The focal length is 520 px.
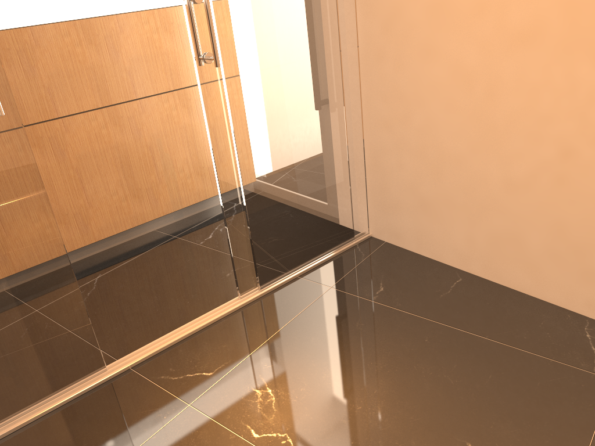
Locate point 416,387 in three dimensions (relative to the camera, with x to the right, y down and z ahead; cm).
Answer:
(48, 66, 206)

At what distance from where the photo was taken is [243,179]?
8.24 ft

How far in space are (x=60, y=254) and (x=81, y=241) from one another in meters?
1.36

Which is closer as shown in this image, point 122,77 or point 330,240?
point 330,240

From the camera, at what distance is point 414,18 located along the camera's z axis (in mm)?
2462

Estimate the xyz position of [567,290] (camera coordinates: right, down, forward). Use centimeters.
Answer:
(124, 31, 236)

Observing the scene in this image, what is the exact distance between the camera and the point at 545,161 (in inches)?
87.4

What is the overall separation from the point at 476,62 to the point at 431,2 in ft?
1.17

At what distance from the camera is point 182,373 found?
2.29m

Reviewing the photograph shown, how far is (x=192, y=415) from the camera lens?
81.0 inches

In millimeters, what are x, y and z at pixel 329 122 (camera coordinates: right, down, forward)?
(175, -542, 2788)

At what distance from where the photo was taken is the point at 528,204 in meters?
2.36

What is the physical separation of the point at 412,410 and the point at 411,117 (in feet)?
4.83

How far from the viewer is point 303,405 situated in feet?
6.70

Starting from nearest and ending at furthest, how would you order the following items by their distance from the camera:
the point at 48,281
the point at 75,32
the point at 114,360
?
the point at 48,281 < the point at 114,360 < the point at 75,32

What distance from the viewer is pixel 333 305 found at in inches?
104

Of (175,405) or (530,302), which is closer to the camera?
(175,405)

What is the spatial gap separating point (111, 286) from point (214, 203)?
3.84ft

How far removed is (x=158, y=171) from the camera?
3.56 meters

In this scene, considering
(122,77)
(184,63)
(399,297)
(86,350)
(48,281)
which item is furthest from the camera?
(184,63)

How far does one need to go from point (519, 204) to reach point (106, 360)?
2069 millimetres

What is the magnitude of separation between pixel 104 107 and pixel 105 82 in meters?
0.15
